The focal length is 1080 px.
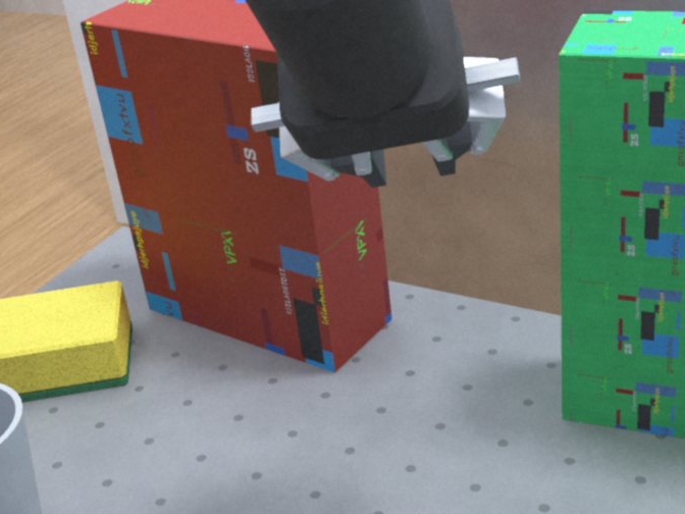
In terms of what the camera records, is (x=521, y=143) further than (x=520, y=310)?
Yes

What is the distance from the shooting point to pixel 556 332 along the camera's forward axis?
2.165 ft

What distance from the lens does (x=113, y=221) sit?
231.1cm

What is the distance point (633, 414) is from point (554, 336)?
3.81 inches

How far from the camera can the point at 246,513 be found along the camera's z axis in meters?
0.56

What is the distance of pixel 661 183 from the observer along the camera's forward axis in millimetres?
497

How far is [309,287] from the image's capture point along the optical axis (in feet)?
2.05

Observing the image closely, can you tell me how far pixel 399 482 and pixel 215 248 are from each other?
188mm

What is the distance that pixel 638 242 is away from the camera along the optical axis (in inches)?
20.36

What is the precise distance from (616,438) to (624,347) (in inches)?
2.16

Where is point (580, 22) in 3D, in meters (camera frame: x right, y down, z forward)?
(0.112, -0.111, 0.513)

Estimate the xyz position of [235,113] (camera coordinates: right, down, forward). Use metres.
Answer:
(-0.058, -0.078, 0.590)

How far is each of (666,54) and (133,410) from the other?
1.185ft

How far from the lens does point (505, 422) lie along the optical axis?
0.59 m

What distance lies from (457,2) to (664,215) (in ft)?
1.18

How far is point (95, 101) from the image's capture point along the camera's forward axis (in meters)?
2.15

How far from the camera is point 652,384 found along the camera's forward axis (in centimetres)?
55.6

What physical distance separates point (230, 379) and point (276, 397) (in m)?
0.04

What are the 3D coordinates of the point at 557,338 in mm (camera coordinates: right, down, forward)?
(129, 49, 655)
